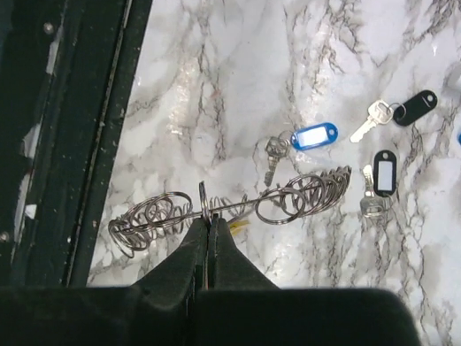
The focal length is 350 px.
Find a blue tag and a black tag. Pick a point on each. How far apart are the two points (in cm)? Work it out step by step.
Blue tag: at (318, 135), depth ≈ 36.0 cm
Black tag: at (422, 103), depth ≈ 35.1 cm
Gap across the image ≈ 11.0 cm
Depth gap = 36.0 - 35.1 = 0.9 cm
Total distance = √(gap across the image² + depth gap²) = √(11.0² + 0.9²) = 11.0 cm
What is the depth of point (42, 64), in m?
0.385
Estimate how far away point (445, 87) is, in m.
0.352
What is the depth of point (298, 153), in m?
0.365
